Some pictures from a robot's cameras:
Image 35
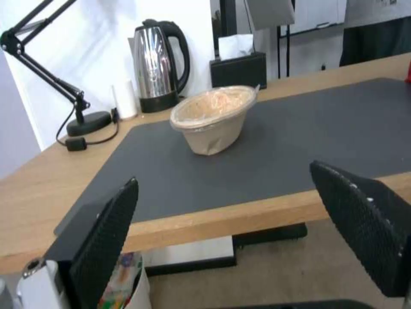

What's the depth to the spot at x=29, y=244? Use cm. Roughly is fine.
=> Around 26 cm.
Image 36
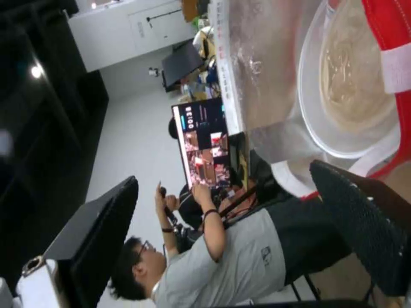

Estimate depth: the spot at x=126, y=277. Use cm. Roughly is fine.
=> Around 97 cm.
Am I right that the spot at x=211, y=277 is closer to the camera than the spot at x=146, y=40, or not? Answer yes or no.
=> Yes.
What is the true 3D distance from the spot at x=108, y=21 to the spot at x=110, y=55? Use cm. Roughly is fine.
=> Around 49 cm.
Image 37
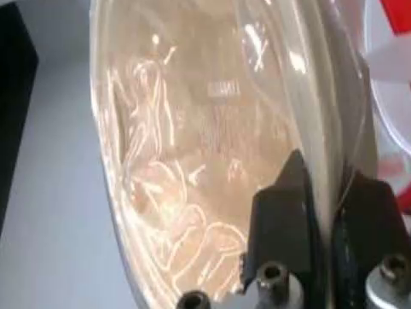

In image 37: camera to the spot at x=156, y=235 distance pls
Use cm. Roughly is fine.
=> Around 23 cm.
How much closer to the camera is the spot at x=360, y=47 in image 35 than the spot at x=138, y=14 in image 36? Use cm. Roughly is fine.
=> 291 cm.
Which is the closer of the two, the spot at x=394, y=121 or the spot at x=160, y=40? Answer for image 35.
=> The spot at x=394, y=121.
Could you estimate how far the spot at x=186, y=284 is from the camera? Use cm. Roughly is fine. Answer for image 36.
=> Around 89 cm.
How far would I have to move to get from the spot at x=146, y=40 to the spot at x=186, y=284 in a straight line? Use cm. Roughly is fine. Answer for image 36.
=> Around 422 cm.
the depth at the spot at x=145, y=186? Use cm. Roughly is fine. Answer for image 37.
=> Around 23 cm.
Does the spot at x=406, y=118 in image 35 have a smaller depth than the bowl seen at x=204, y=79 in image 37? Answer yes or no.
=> No.
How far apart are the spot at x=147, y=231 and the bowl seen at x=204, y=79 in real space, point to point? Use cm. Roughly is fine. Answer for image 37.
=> Around 7 cm.
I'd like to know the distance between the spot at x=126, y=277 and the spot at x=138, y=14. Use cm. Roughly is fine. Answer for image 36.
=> Around 414 cm.
